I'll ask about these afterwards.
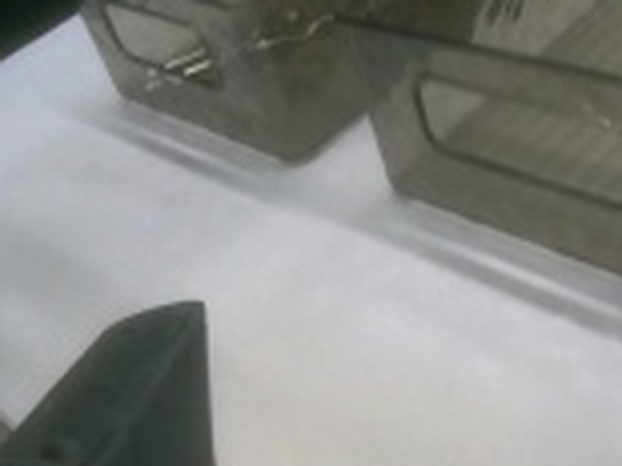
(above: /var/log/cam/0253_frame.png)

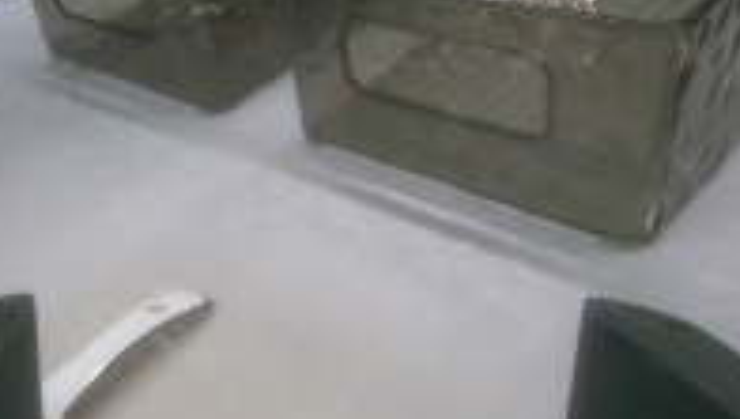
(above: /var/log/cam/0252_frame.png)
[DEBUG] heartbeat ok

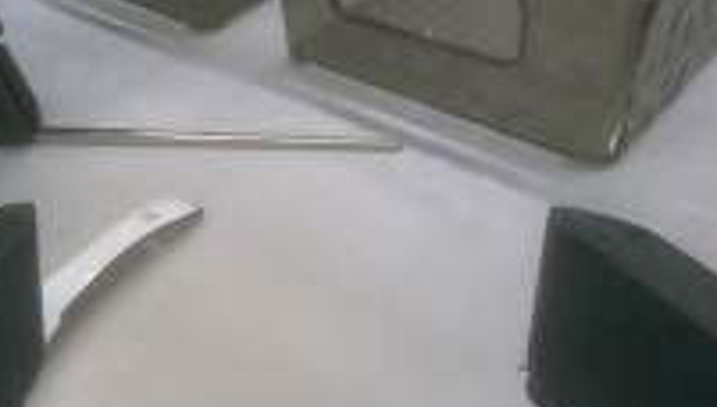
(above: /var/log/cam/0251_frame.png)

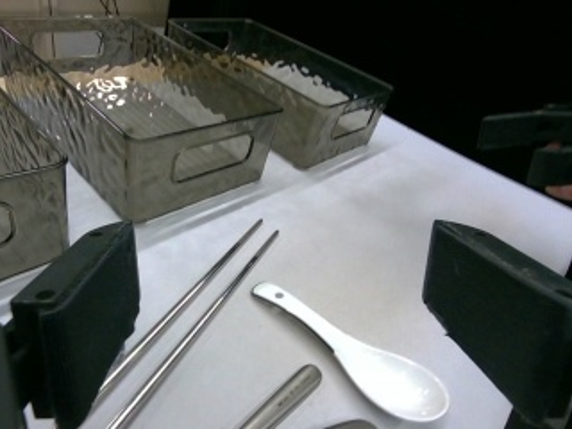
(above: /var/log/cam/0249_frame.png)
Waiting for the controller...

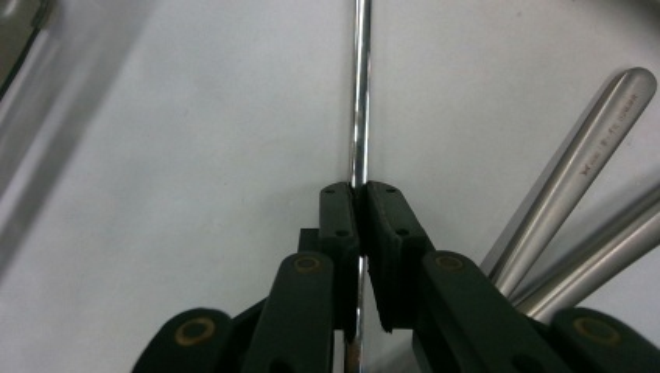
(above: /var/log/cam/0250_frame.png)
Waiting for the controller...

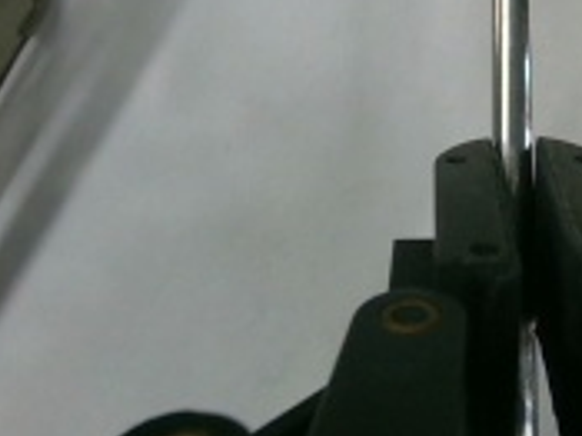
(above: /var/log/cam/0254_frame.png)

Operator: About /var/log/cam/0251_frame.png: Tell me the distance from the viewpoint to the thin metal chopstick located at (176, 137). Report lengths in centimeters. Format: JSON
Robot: {"value_cm": 31.5}
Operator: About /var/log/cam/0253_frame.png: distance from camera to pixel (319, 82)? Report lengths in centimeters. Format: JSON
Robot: {"value_cm": 37.1}
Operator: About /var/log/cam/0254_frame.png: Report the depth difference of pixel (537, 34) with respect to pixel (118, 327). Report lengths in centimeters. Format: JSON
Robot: {"value_cm": -2.2}
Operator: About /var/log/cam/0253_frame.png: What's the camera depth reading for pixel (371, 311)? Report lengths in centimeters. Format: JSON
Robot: {"value_cm": 30.0}
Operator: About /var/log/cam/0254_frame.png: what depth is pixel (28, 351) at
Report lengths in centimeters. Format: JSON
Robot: {"value_cm": 16.3}
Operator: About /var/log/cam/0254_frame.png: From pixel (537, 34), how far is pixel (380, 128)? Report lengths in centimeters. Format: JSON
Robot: {"value_cm": 3.7}
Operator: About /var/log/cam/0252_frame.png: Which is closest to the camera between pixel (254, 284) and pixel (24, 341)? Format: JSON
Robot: {"value": "pixel (24, 341)"}
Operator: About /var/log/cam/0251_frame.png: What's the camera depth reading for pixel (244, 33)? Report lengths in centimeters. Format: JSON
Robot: {"value_cm": 37.8}
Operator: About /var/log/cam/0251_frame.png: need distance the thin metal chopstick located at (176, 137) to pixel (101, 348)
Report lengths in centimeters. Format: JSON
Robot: {"value_cm": 10.9}
